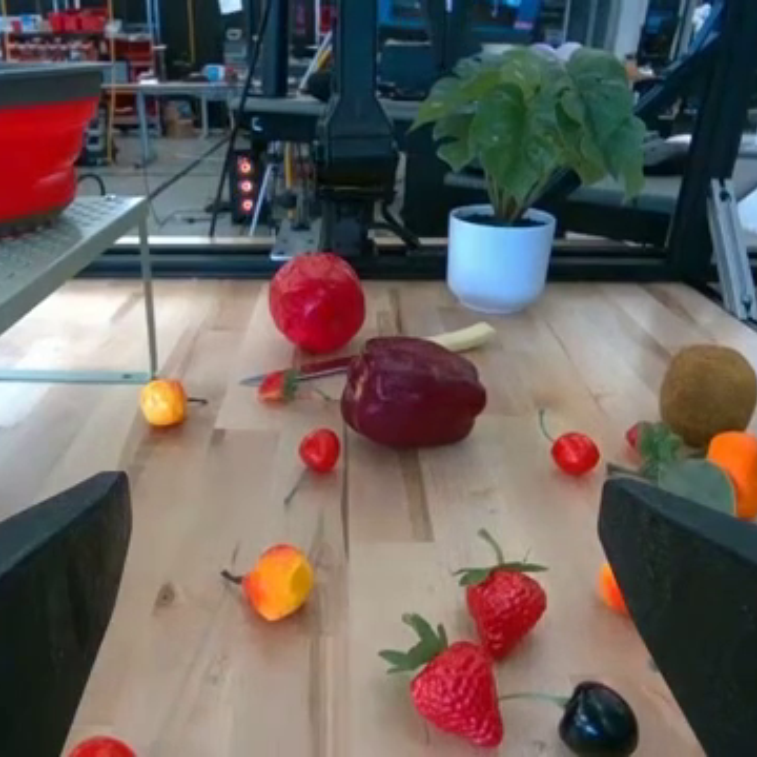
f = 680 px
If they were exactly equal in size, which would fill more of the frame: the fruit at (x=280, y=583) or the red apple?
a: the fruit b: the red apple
a
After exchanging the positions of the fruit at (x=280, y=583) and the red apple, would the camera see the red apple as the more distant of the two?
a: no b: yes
a
